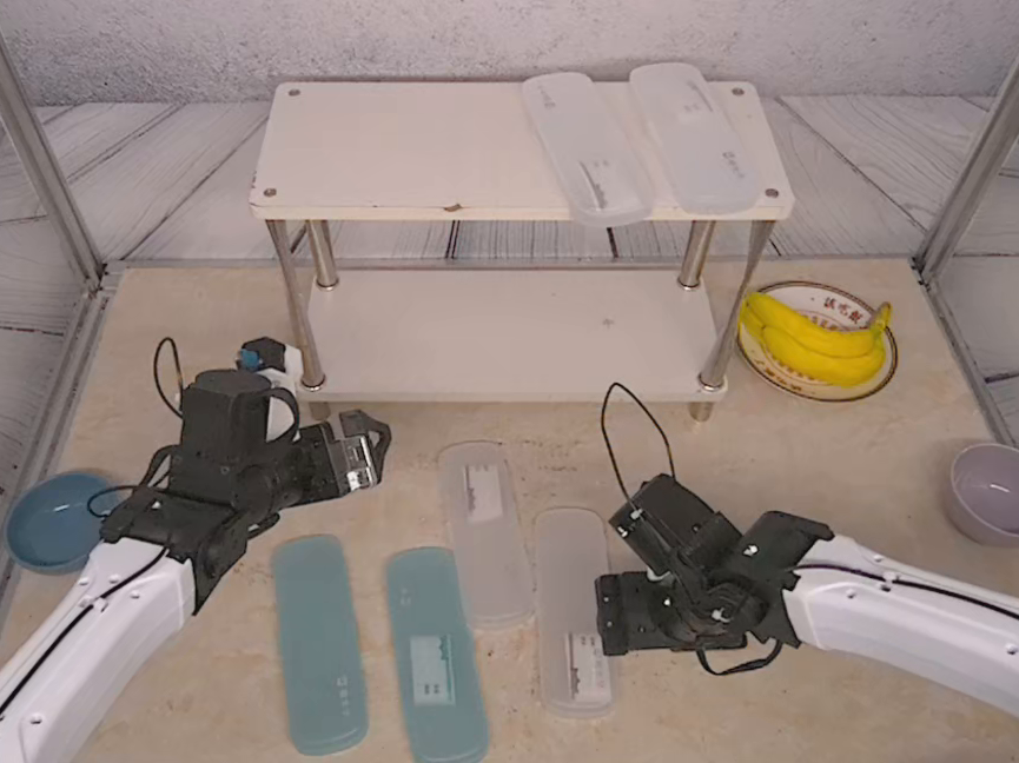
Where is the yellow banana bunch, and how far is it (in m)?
(816, 351), 1.062 m
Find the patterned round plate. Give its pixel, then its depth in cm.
(827, 306), 117.2 cm
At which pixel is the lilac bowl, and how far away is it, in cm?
(986, 473), 94.9 cm
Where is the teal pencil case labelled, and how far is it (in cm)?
(435, 644), 87.6 cm
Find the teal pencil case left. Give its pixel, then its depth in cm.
(328, 696), 84.6 cm
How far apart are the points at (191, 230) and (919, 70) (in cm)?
95.4
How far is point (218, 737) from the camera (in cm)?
84.0
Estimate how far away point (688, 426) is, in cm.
106.7
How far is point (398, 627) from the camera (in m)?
0.899
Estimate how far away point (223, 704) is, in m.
0.858
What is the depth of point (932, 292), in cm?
126.6
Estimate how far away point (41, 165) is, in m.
1.113
